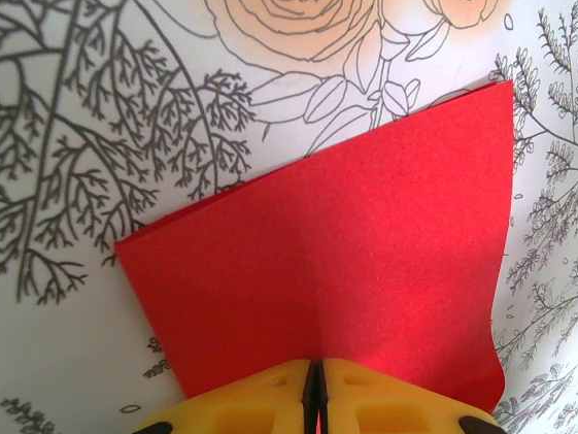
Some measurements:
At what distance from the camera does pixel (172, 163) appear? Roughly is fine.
I'd say 62 millimetres.
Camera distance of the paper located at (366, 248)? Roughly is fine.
About 87 millimetres from the camera.
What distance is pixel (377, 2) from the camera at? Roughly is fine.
Approximately 73 millimetres.
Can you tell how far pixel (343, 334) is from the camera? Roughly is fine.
Its depth is about 92 millimetres.
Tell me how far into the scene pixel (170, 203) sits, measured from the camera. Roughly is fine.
About 63 millimetres from the camera.
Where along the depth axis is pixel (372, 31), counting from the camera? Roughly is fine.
74 millimetres.
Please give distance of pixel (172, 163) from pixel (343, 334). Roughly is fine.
Best guess: 55 millimetres.
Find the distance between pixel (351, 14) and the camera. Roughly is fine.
Around 70 millimetres.
